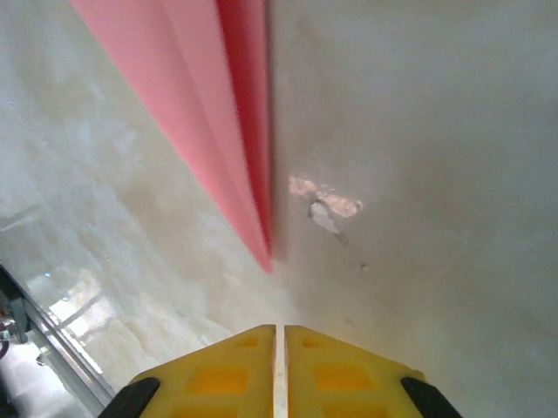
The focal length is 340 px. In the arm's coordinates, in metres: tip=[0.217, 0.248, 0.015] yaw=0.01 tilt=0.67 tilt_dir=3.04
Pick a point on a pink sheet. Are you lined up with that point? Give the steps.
Pink sheet: at (193, 56)
Where the gripper would land if lowered straight down: (296, 328)
Error right in the image ≈ -0.029 m
Error up in the image ≈ 0.072 m
Image right, in the arm's axes = (cos(yaw), sin(yaw)) = (cos(0.01), sin(0.01)) = (1.000, 0.010)
Image up, in the arm's axes = (-sin(yaw), cos(yaw)) = (-0.010, 1.000)
Move = error right · image right + error up · image up = -0.029 · (1.000, 0.010) + 0.072 · (-0.010, 1.000) = (-0.030, 0.072) m
Target = tip + move = (0.217, 0.248) + (-0.030, 0.072) = (0.187, 0.320) m
Distance to move = √((-0.030)² + 0.072²) = 0.078 m
Lined up (within 0.02 m)? 0.078 ≥ 0.02, so no
